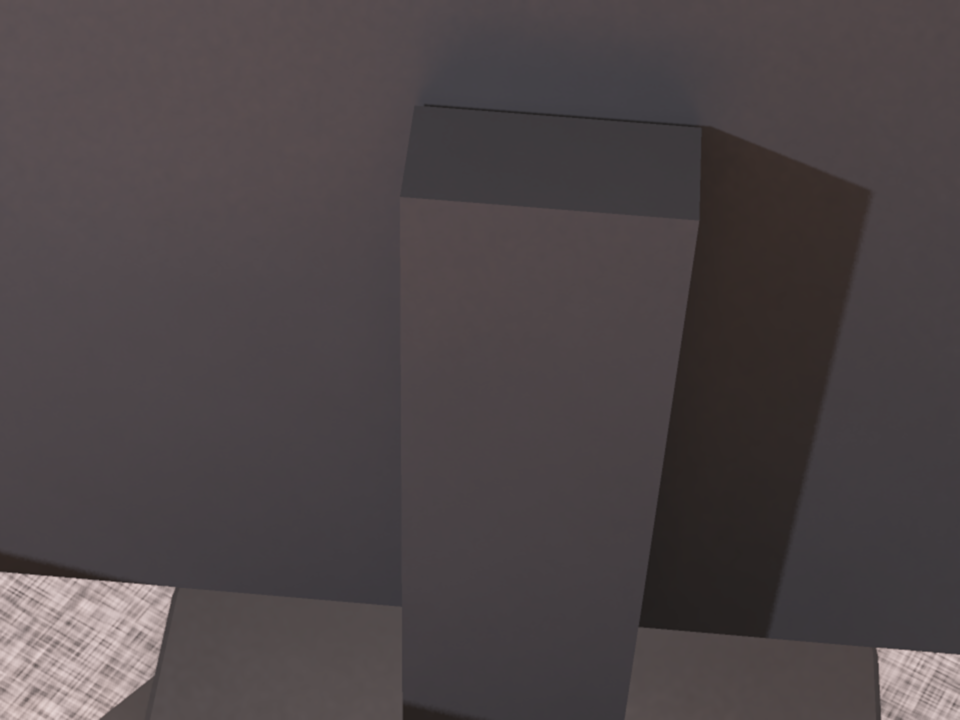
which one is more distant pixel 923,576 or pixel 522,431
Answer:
pixel 923,576
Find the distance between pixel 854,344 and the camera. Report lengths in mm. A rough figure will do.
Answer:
441 mm
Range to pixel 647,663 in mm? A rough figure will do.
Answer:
635 mm
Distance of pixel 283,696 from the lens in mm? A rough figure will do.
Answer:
624 mm
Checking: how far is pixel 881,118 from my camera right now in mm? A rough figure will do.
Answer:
393 mm
